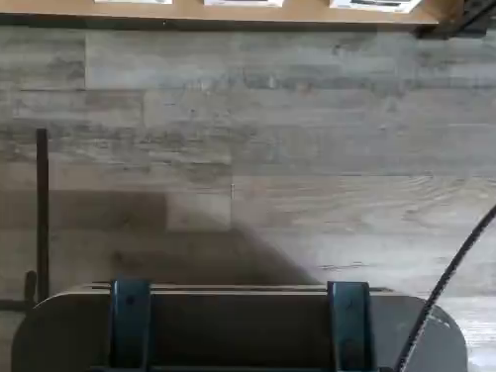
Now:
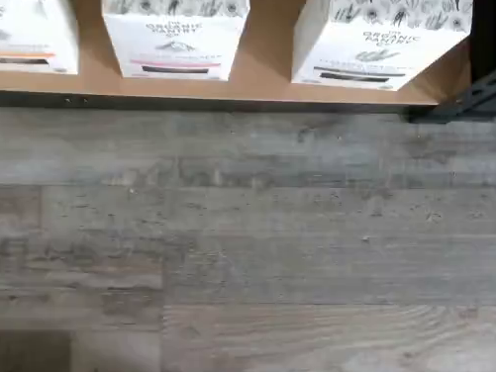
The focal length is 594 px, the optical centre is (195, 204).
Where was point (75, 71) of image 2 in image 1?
[170, 1]
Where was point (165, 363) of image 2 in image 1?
[234, 216]
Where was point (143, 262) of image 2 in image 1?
[216, 145]
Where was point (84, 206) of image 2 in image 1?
[174, 104]
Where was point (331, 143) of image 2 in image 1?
[358, 55]
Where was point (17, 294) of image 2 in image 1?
[128, 167]
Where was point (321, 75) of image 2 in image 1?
[351, 1]
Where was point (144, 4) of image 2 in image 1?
out of view
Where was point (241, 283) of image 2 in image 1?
[288, 160]
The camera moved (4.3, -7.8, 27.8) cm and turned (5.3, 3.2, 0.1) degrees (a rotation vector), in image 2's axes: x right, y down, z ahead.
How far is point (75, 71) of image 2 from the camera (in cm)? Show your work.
In image 1: (170, 1)
Lens distortion: small
Without the rotation = (170, 1) rotated by (-5.3, -3.2, -0.1) degrees = (137, 60)
Shift in x = 137 - 75 = 62 px
Pixels from centre = 137 - 195 = -58 px
Depth = (focal length * move right - pixels from centre * move ahead) / shift = (594 * 4.3 - (-58) * 27.8) / 62 = (2554.2 - (-1612.4)) / 62 = 4166.6 / 62 = 67.2 cm
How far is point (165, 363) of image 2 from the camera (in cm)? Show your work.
In image 1: (234, 216)
Lens distortion: small
Without the rotation = (234, 216) rotated by (-5.3, -3.2, -0.1) degrees = (201, 271)
Shift in y = 271 - 363 = -92 px
Pixels from centre = 271 - 204 = 67 px
Depth = (focal length * move down - pixels from centre * move ahead) / shift = (594 * (-7.8) - 67 * 27.8) / (-92) = (-4633.2 - 1862.6) / (-92) = -6495.8 / (-92) = 70.6 cm
